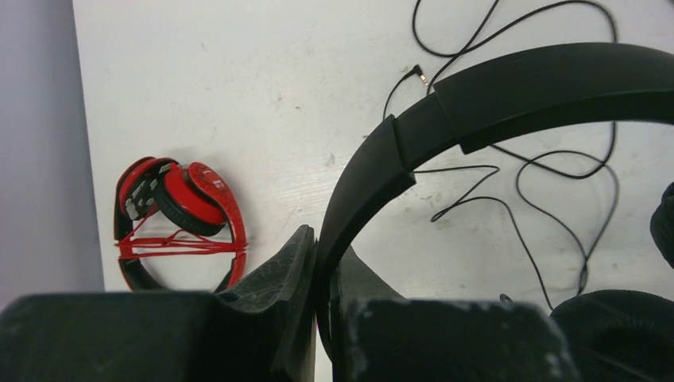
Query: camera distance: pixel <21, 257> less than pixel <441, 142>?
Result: no
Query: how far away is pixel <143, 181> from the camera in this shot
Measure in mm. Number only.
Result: 386
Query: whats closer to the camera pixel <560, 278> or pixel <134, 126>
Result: pixel <560, 278>
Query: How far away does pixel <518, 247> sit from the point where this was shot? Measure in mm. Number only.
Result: 391
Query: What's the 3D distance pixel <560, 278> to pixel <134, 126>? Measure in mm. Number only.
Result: 573
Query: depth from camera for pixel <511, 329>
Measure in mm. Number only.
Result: 32
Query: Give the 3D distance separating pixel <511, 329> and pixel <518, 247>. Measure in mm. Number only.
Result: 411
